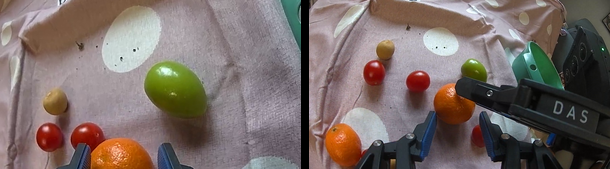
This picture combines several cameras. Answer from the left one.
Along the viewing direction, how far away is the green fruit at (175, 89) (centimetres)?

Depth: 12.7 cm.

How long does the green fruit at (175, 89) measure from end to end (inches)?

Approximately 1.8 in.

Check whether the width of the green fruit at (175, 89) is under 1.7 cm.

Nope

